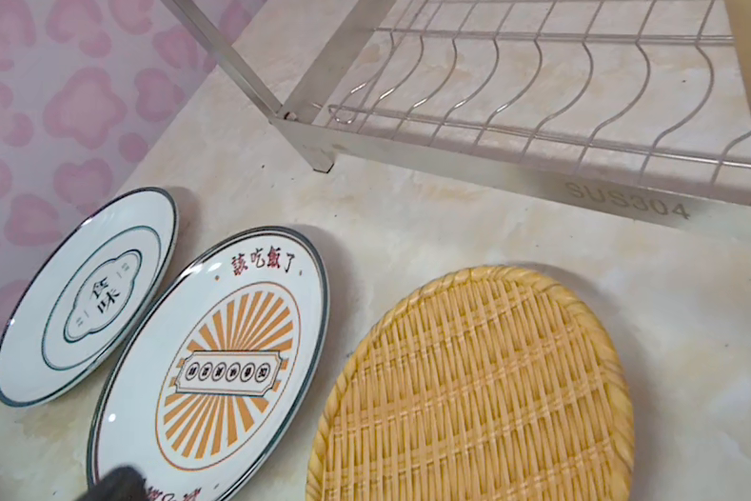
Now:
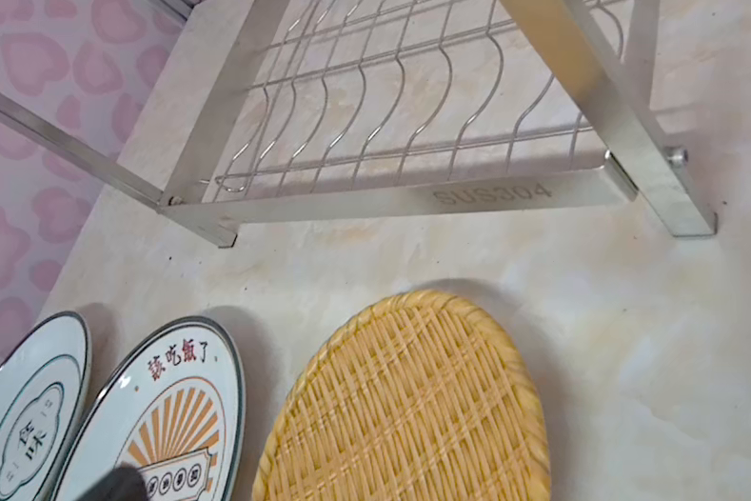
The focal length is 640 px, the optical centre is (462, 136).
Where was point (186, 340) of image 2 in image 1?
[273, 247]
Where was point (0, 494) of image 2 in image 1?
[68, 336]
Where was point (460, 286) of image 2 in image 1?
[559, 274]
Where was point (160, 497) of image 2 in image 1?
[226, 385]
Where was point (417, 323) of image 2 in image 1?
[513, 297]
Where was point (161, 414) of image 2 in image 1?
[236, 308]
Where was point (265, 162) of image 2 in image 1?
[381, 104]
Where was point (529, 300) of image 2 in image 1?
[628, 307]
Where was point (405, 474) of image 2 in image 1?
[478, 432]
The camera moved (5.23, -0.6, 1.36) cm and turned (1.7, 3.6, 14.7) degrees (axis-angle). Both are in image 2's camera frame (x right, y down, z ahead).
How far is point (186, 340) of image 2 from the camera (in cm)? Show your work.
Same point in image 1: (273, 247)
Lens distortion: small, but non-square pixels can throw off triangulation
Estimated depth ≈ 46.2 cm
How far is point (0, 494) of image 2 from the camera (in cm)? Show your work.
Same point in image 1: (68, 336)
Lens distortion: small, but non-square pixels can throw off triangulation
Estimated depth ≈ 53.2 cm
